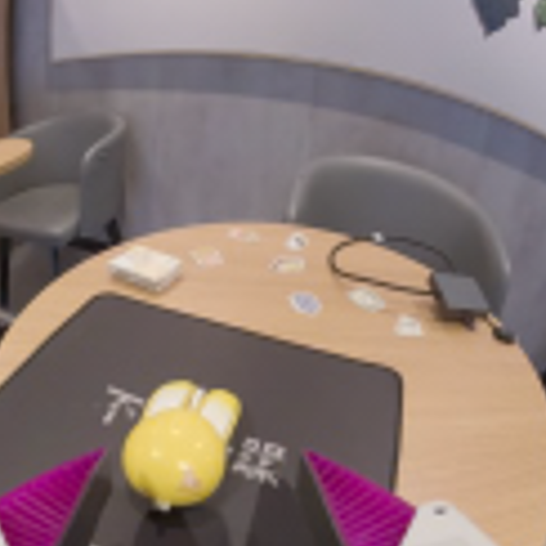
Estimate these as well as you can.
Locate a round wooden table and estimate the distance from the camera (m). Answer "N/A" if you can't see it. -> (243, 270), 0.45m
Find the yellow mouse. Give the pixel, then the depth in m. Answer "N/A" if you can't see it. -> (176, 458), 0.18m
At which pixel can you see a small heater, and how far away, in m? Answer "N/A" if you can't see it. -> N/A
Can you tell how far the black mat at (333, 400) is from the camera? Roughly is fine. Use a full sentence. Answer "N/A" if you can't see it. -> From where the picture was taken, the black mat at (333, 400) is about 0.29m away.
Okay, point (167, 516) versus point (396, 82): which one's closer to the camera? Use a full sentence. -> Between point (396, 82) and point (167, 516), the nearer to the camera turns out to be point (167, 516).
